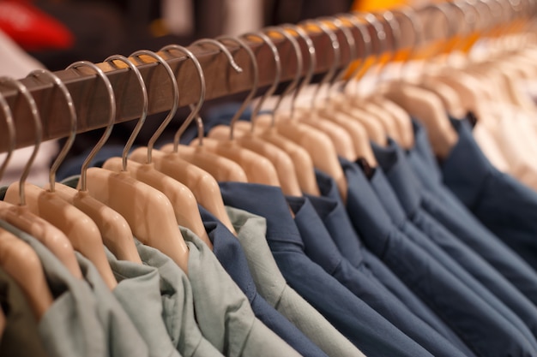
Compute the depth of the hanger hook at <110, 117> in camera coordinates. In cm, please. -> 79.7 cm
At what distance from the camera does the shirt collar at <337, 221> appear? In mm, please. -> 913 mm
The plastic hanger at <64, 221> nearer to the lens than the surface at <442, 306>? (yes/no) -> Yes
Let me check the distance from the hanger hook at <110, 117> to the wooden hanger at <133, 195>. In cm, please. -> 6.9 cm
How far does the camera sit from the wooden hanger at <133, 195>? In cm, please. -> 81.5 cm
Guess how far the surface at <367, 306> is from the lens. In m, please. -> 0.835 m
